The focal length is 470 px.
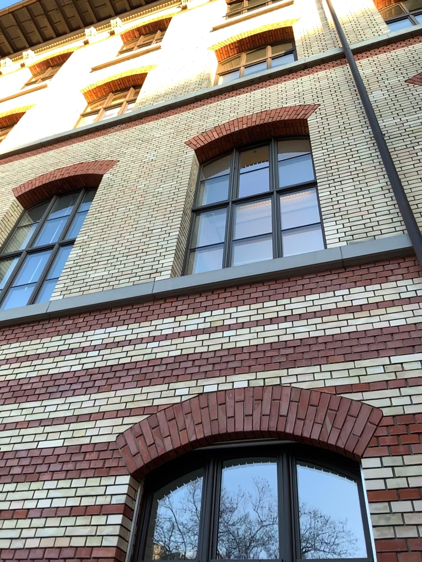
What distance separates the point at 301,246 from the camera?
4855 mm

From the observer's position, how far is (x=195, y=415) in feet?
12.3

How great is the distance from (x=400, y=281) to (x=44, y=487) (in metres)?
3.37

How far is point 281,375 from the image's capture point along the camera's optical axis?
3.77 meters

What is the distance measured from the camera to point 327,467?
337cm

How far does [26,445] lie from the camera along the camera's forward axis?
409 centimetres

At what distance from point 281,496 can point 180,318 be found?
1892 mm

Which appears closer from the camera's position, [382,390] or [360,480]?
[360,480]

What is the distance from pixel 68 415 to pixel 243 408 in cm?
163

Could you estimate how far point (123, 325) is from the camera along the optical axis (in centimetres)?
482

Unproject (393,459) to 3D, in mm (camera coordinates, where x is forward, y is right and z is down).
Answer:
(3031, 1188, 1189)

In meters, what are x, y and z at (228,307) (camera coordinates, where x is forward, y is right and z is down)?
(4.49, 0.18, 0.31)

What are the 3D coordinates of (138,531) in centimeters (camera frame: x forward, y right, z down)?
(359, -55, 197)

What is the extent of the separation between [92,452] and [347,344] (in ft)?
7.35

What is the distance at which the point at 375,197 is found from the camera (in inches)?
195

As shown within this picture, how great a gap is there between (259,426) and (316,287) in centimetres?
142

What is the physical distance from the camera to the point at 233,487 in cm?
459

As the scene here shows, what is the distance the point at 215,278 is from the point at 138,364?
1145 millimetres

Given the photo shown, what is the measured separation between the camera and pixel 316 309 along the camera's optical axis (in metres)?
4.12
